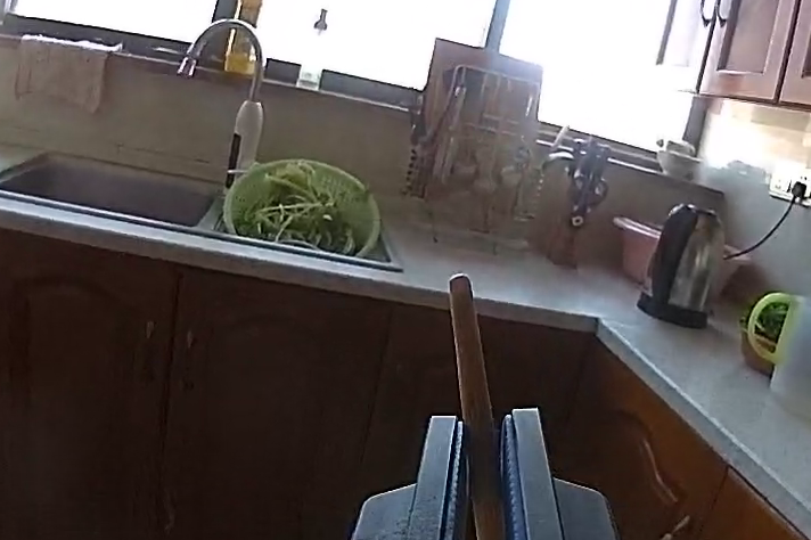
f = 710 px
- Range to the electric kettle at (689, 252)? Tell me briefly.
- 50.9 in, roughly.
